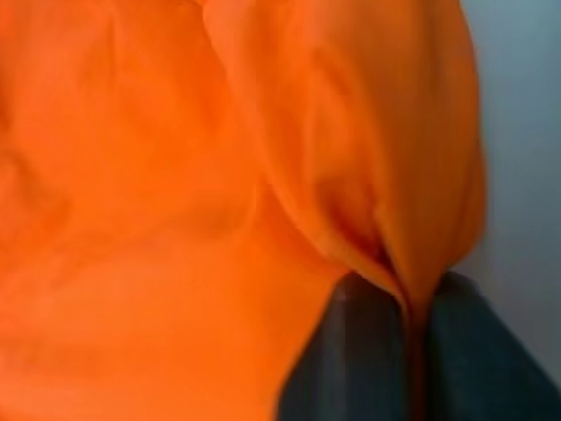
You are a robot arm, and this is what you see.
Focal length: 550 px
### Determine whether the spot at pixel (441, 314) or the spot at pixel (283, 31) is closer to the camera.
spot at pixel (441, 314)

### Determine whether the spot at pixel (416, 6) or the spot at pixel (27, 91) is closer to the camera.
spot at pixel (416, 6)

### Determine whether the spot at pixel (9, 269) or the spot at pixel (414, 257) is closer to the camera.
spot at pixel (414, 257)

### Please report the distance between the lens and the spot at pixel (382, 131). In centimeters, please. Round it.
7

